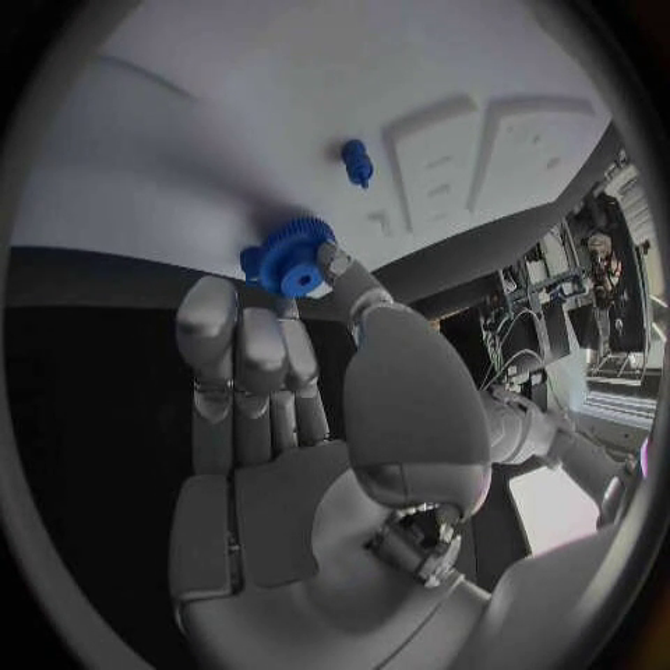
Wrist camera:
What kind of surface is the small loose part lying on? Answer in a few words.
A smooth white surface
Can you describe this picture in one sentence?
A grey robotic hand holds a blue toothed gear by the edge of a white surface, with a smaller blue part lying nearby and a cluttered room in the background.
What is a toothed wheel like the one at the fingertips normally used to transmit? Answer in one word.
Motion
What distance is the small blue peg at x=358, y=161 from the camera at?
3.0 inches
